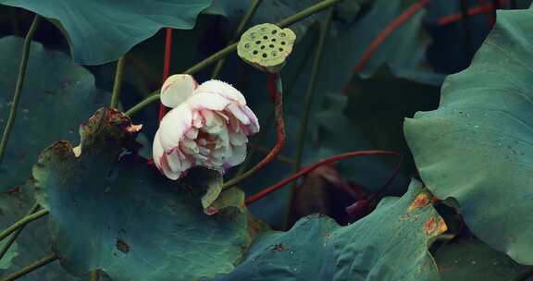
The estimated width of the lotus flower at (202, 127) is 15 centimeters.
The thorny stem at (308, 103) has a width of 1 centimeter.
The estimated width of the lotus seed pod at (266, 46) is 8 centimeters.
The width across the red lotus stem at (316, 166) works out to 1 centimeter.
Measured from the camera, the closer of the red lotus stem at (316, 166) and the lotus flower at (202, 127) is the lotus flower.
